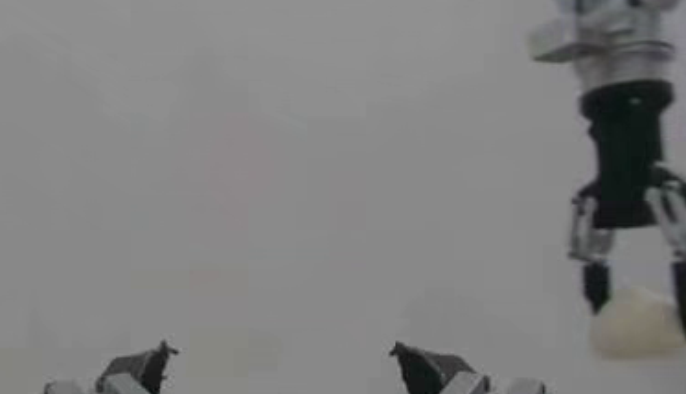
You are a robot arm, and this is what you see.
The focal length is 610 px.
Prompt: What's the depth to the bun at column 635, row 324?
Response: approximately 19.1 inches

Prompt: the depth at point column 265, row 310?
Response: approximately 26.8 inches

Prompt: Depth comparison between point column 311, row 135 and point column 646, row 126: which is farther?
Response: point column 311, row 135

Prompt: Camera-to-point column 593, row 262 range?
Response: approximately 20.9 inches

Prompt: Estimate how far from the lens point column 205, row 54 is.
Response: approximately 26.9 inches

